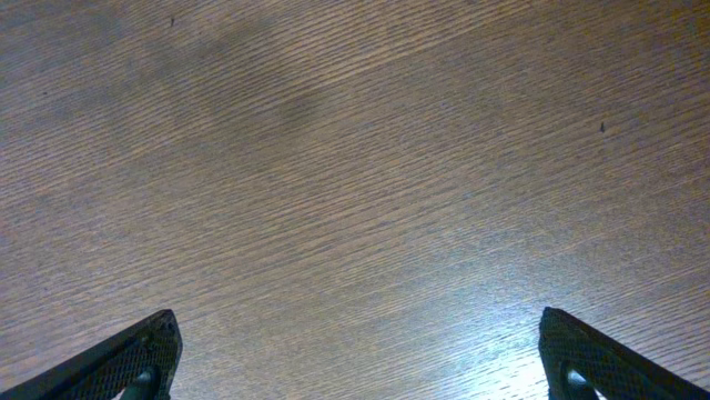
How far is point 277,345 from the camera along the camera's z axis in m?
0.215

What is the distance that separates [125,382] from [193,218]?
0.148 metres

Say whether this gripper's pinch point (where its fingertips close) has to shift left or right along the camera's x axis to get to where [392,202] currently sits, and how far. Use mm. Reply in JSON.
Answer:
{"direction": "right", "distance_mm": 24}

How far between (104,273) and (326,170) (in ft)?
0.487

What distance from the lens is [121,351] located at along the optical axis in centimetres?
7.5

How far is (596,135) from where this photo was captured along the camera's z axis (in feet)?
0.688

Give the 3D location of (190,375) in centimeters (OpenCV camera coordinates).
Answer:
(-9.8, 10.7, 21.6)

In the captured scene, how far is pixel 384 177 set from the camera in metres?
0.212

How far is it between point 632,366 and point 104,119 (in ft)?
0.856

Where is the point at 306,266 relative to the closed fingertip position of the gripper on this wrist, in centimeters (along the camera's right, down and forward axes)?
(-2.7, 0.5, 11.9)

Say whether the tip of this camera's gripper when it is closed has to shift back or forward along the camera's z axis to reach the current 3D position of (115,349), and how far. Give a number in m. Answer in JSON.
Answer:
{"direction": "back", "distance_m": 0.021}

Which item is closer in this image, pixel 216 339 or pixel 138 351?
pixel 138 351

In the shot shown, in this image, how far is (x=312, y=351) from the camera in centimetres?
21.5

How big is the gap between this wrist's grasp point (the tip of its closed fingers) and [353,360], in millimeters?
135

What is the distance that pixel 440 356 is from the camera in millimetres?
214

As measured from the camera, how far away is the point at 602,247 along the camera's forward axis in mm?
211

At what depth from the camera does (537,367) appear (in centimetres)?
21.3

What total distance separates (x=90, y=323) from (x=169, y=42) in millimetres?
176

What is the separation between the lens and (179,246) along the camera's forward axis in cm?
21.5

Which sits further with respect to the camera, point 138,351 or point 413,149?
point 413,149

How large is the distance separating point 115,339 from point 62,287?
0.189 meters

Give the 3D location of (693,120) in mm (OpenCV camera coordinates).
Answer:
(200, -46, 209)

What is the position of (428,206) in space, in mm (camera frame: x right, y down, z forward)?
(45, 4, 212)

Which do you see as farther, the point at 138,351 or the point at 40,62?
the point at 40,62

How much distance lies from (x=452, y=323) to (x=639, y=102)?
17.0cm
